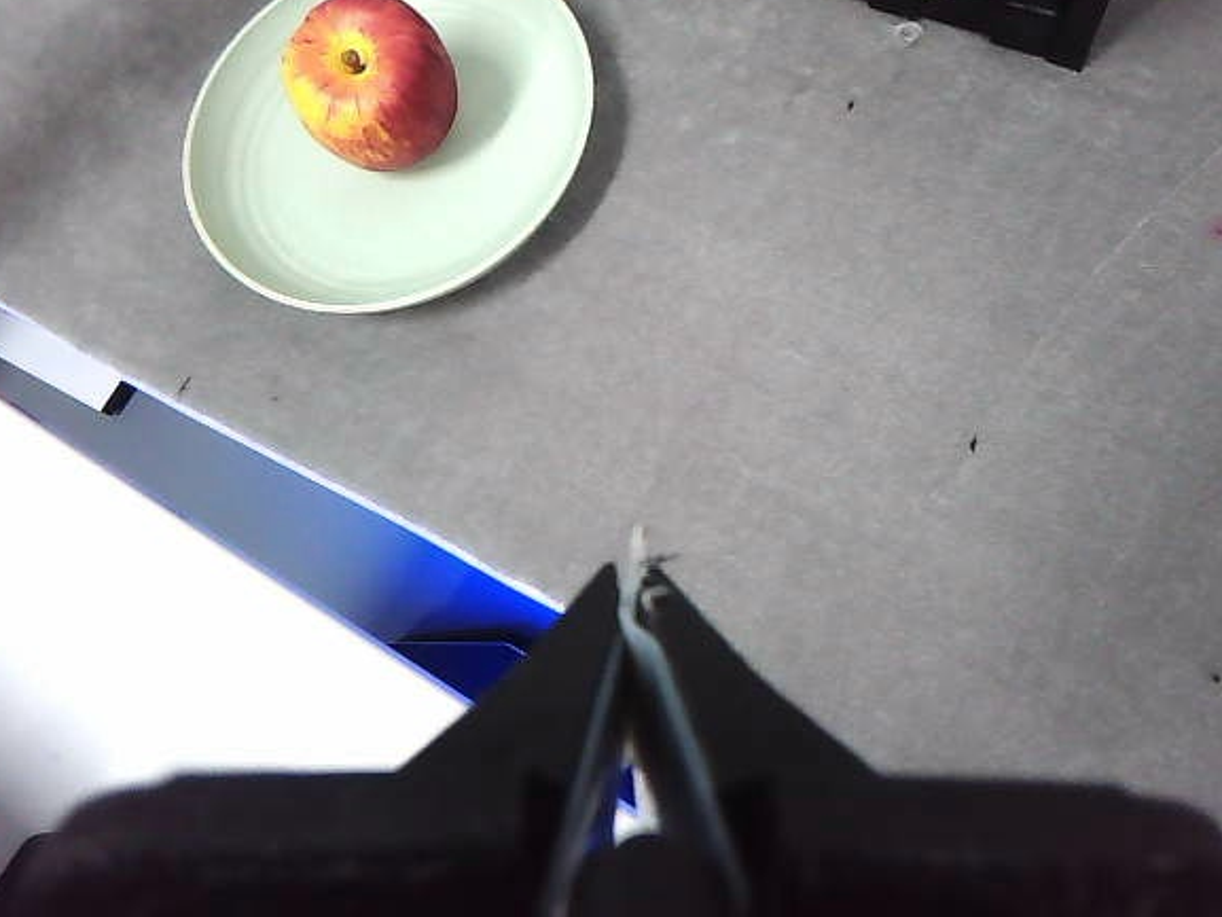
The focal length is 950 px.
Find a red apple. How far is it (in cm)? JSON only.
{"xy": [373, 79], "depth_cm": 40.2}
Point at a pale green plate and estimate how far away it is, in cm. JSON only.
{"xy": [322, 227], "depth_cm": 45.5}
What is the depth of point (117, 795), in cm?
5.6
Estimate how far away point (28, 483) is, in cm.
43.8
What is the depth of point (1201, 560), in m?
0.346
